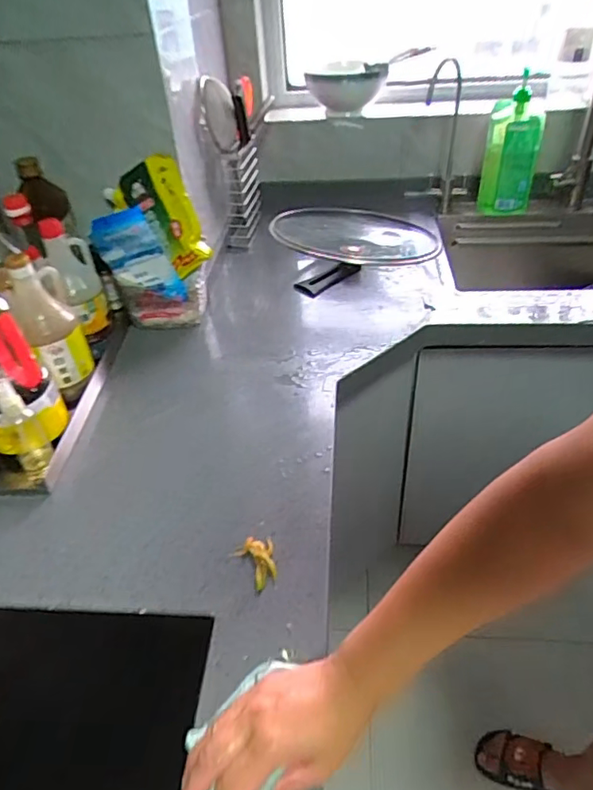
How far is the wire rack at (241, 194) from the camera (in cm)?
115.0
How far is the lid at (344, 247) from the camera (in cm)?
106.2
